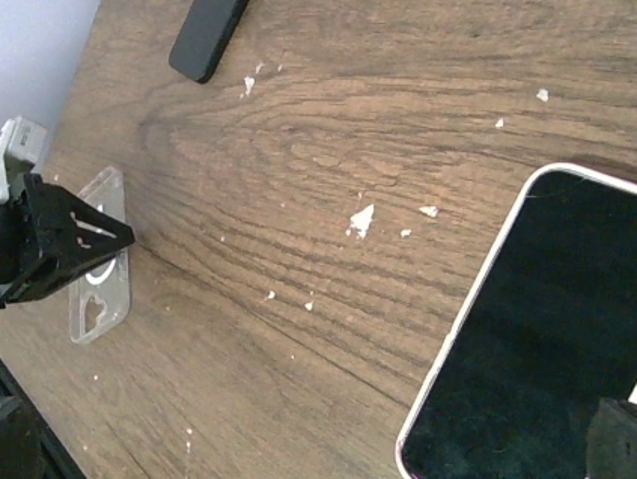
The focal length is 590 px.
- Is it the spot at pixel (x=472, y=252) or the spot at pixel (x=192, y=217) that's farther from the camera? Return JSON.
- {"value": "spot at pixel (x=192, y=217)"}
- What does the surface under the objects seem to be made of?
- It seems to be made of wood or a wood-look material.
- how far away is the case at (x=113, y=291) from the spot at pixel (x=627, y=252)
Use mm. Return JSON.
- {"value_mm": 398}
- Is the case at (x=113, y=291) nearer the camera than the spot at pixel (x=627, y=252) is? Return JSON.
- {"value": false}
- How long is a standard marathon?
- A standard marathon is about 42.2 kilometres long.
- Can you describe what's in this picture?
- A brown wood-grain surface is scattered with small white crumbs, with a clear phone case, a black object and a dark-screened device with a light edge around them, and black gripper parts at the edges.
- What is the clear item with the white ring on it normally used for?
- Protecting a phone
